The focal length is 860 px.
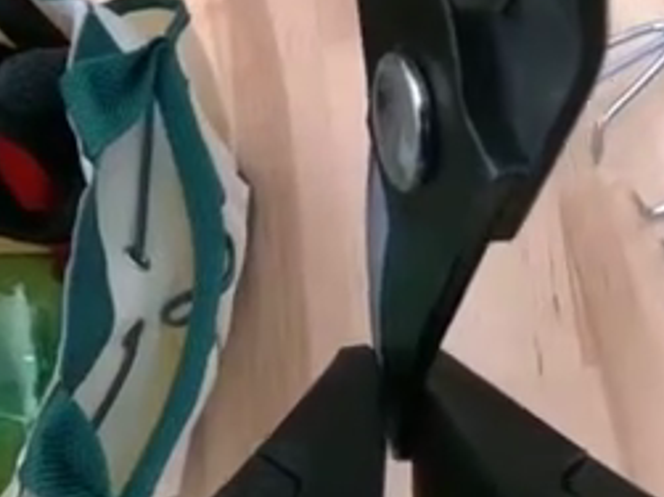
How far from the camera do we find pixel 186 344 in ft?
0.878

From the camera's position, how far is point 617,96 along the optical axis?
1.193 ft

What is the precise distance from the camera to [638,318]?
0.328 metres

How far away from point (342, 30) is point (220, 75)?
65mm

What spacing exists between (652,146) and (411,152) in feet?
0.961

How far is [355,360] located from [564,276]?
257 millimetres

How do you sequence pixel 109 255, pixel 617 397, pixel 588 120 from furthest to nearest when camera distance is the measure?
pixel 588 120, pixel 617 397, pixel 109 255

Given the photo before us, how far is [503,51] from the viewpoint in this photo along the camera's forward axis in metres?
0.076

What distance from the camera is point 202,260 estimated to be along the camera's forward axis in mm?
272

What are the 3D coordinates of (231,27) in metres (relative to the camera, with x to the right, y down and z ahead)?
(-0.052, -0.113, 0.438)

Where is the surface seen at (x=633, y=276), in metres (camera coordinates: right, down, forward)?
(0.117, 0.011, 0.334)

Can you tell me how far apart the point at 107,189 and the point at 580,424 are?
191 mm

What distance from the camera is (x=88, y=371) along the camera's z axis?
23.7 cm

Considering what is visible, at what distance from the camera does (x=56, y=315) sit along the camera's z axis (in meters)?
0.275

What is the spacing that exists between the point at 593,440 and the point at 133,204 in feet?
0.611

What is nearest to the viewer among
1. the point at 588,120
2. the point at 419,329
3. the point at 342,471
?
the point at 342,471

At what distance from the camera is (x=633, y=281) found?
334 mm

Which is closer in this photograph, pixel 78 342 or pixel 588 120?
pixel 78 342

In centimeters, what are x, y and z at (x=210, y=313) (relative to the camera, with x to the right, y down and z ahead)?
(-3.8, 2.0, 26.9)

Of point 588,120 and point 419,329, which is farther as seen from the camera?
point 588,120

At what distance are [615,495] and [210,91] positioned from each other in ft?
1.161

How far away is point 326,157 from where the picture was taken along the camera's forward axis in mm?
394

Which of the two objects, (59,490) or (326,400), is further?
(59,490)
